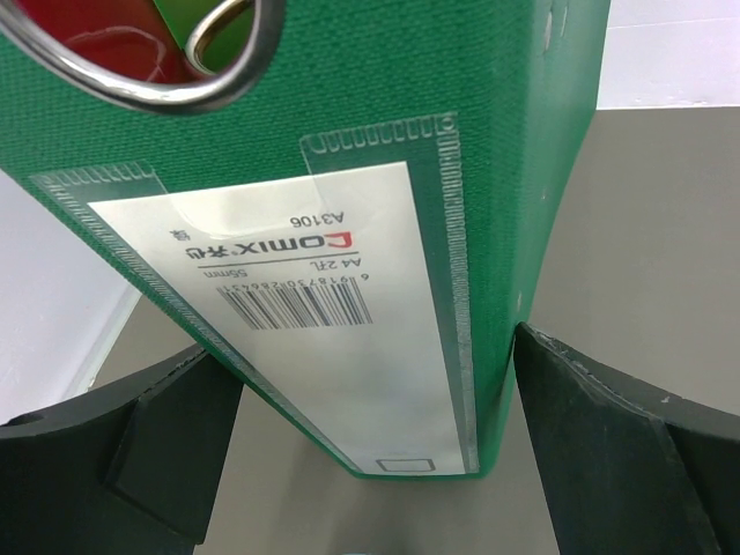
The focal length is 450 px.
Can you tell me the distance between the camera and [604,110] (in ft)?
1.12

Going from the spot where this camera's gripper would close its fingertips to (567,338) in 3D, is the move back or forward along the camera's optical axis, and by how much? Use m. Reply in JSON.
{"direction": "forward", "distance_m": 0.098}

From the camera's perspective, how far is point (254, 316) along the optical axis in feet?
0.30

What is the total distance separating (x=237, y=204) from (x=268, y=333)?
0.130 feet

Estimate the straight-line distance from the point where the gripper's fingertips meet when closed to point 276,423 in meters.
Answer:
0.13

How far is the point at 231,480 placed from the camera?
23.8cm

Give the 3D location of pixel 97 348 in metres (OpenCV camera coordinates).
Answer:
(-0.189, 0.048, 0.305)

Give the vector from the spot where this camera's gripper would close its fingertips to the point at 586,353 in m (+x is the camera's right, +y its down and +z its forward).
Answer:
(0.112, 0.021, 0.091)

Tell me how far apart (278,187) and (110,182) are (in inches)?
0.96

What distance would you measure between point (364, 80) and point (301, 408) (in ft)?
0.36

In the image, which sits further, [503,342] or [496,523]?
[496,523]

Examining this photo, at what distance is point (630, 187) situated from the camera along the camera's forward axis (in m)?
0.30

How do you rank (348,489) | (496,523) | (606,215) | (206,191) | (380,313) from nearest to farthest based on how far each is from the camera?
(206,191), (380,313), (496,523), (348,489), (606,215)

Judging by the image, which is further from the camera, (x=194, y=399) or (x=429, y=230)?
(x=194, y=399)

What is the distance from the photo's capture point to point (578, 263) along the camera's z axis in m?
0.27

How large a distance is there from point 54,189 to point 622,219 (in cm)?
29.8

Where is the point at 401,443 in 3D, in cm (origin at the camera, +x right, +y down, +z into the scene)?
(0.9, 6.0, 16.4)

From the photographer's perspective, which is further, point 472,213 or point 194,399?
point 194,399

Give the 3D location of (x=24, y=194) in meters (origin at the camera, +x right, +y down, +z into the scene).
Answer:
(-0.243, -0.058, 0.309)

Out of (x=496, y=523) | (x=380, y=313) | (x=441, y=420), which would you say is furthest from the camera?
(x=496, y=523)

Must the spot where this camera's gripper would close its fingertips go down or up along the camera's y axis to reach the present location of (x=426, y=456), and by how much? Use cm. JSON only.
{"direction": "down", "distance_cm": 5.1}

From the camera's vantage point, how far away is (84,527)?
0.236 ft

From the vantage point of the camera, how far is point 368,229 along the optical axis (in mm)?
71

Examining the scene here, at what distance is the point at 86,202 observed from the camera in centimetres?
6.8

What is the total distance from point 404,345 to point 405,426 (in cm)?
5.8

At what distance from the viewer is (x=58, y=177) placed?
6.4 cm
